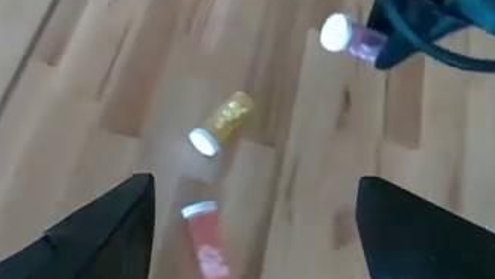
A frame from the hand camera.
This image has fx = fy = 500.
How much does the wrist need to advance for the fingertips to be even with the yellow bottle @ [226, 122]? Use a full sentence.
Measured along the approach axis, the fingertips are short of the yellow bottle @ [226, 122] by 322mm.
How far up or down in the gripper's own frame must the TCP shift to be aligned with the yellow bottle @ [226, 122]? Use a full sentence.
The TCP, moving up or down in the end effector's frame to center on the yellow bottle @ [226, 122], needs to go 105mm down.
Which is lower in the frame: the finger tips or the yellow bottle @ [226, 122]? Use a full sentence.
In the frame, the finger tips appear lower than the yellow bottle @ [226, 122].
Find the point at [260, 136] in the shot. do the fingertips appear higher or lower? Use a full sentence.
The fingertips are lower in the shot.
